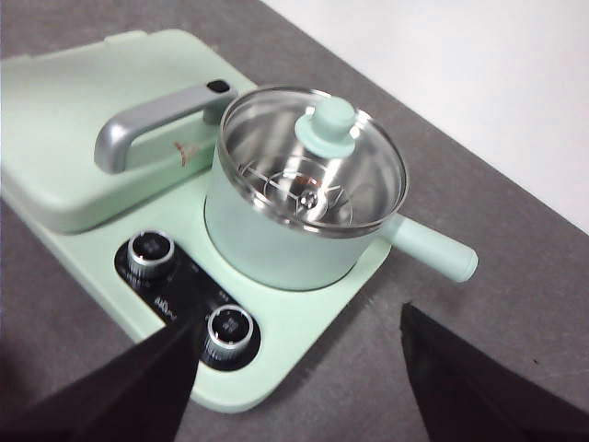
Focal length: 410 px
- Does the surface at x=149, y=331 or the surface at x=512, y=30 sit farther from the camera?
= surface at x=512, y=30
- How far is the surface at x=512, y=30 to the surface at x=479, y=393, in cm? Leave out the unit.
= 63.4
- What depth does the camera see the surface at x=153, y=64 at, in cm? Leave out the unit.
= 42.3
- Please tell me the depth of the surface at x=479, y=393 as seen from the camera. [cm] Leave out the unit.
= 7.7
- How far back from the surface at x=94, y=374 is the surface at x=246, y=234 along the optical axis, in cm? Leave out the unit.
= 22.6
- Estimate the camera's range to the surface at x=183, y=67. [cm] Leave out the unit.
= 43.7
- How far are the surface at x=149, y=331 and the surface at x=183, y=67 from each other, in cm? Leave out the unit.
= 27.8
